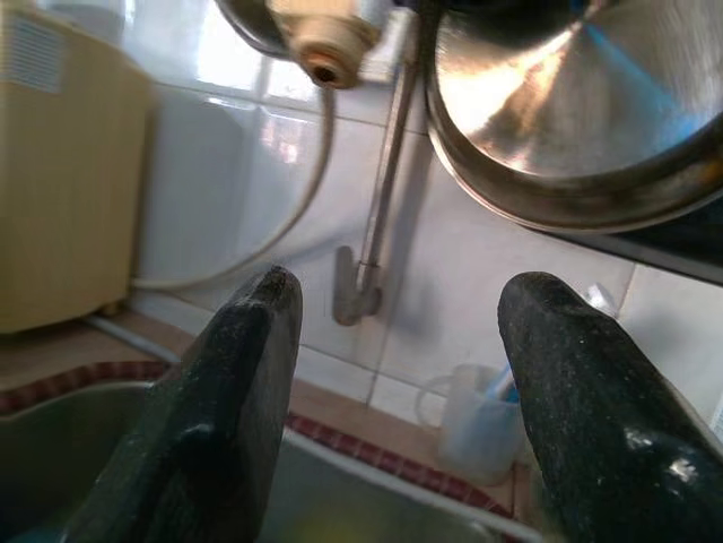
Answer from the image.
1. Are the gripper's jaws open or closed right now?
The gripper is open, with a wide gap between its two dark fingers.
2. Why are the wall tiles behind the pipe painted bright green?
They aren't green; the wall tiles are white or pale grey.
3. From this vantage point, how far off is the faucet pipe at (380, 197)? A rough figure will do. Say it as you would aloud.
forty-one centimetres
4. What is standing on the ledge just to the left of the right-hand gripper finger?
It is a translucent mug with a handle, holding a few slim items.
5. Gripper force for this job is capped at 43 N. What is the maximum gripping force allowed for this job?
The gripping force is capped at 43 N.
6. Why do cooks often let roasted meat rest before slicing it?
Resting helps the meat hold on to its juices, so less runs out when it is cut.
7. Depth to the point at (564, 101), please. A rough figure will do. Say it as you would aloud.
thirty-two centimetres
